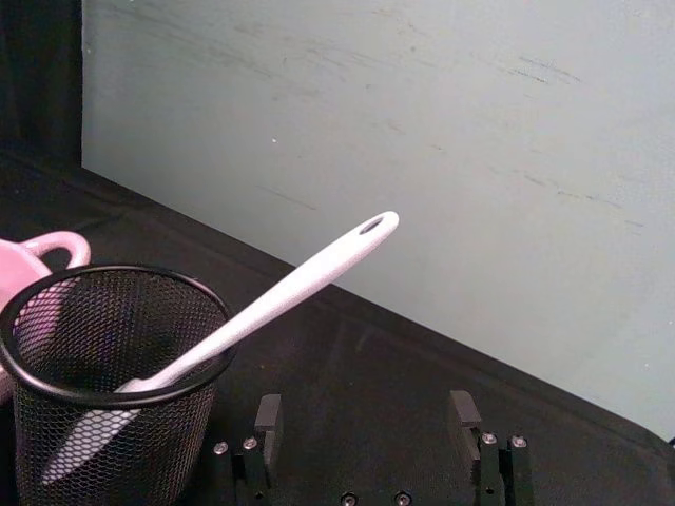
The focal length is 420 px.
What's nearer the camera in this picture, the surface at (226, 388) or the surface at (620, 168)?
the surface at (226, 388)

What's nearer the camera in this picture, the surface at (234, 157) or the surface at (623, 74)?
the surface at (623, 74)

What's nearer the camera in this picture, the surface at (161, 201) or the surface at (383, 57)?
the surface at (383, 57)

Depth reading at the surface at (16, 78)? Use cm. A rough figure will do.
roughly 75cm

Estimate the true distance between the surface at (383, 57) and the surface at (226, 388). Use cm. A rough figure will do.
roughly 55cm

